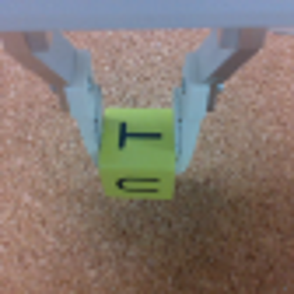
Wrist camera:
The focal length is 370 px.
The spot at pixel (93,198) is 0.0 cm above the table.
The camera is 20.4 cm above the table.
